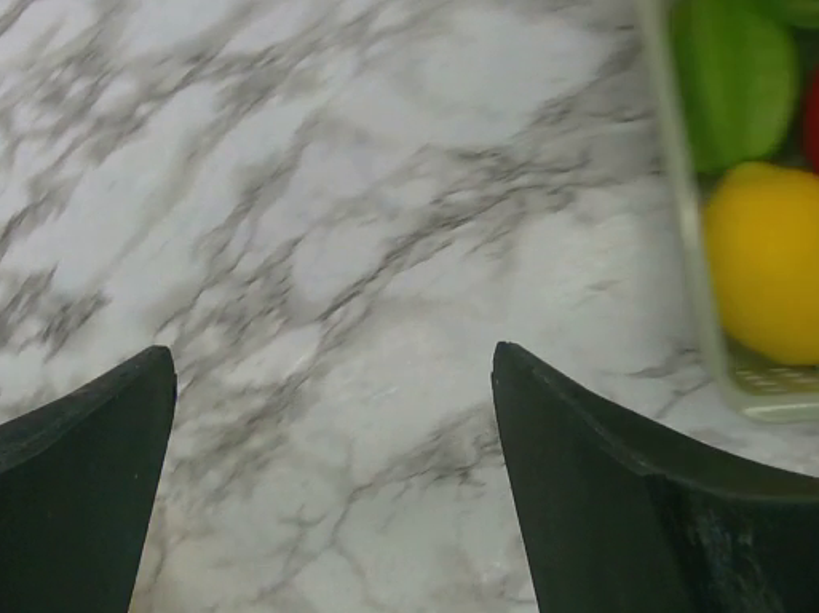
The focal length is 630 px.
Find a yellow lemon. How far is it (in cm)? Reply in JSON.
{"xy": [784, 259], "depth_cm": 25.0}
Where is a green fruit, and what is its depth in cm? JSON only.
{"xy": [736, 75], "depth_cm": 27.0}
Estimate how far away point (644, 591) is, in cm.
7.1
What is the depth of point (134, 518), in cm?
12.1
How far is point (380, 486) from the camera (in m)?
0.368
